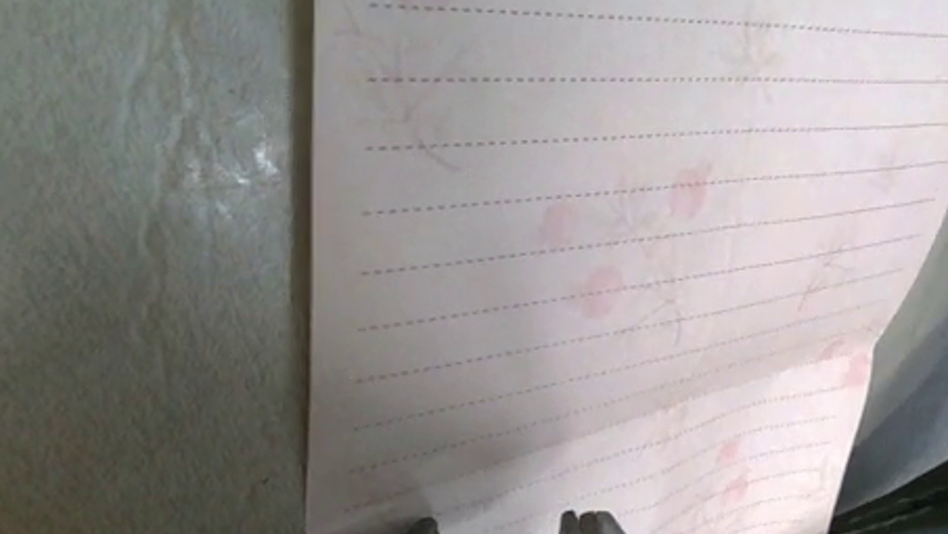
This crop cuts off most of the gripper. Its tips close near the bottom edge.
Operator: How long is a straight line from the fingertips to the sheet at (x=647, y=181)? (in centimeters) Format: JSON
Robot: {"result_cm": 6.1}
